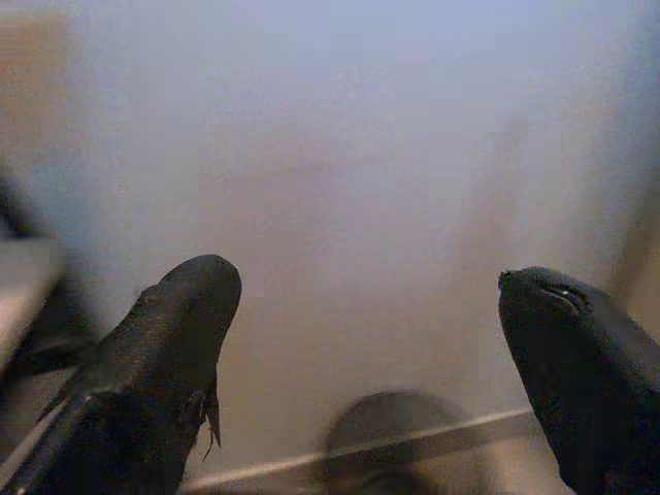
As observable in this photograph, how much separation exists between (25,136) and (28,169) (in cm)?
3.3

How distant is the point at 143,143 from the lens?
40.4cm

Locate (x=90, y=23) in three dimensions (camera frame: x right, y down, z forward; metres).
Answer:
(-0.198, -0.183, 0.338)

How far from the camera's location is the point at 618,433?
0.063 m

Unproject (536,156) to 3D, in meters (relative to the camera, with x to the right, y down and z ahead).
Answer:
(0.233, -0.106, 0.479)

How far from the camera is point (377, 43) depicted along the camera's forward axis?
1.259 feet

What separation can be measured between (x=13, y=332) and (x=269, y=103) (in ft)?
1.011

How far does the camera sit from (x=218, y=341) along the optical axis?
8.7cm

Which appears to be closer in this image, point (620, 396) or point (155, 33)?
point (620, 396)

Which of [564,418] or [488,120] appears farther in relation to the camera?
[488,120]

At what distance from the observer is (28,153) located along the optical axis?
0.388 metres

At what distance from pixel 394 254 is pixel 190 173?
26.0cm

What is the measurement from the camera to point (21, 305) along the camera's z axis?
0.381 meters

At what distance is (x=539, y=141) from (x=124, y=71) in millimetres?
430

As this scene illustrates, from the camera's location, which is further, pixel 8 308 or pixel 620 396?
pixel 8 308

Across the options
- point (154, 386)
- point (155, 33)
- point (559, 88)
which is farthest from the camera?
point (559, 88)

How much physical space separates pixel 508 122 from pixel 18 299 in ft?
1.693

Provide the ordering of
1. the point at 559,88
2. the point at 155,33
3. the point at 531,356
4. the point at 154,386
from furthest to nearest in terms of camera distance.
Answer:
the point at 559,88 > the point at 155,33 > the point at 531,356 > the point at 154,386

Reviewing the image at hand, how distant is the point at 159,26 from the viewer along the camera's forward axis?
13.70 inches

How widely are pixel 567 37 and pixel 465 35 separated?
0.106 m

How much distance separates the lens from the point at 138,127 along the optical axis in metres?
0.394

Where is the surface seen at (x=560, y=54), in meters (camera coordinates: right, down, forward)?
(0.226, -0.194, 0.415)

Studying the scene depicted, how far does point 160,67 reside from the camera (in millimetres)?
367
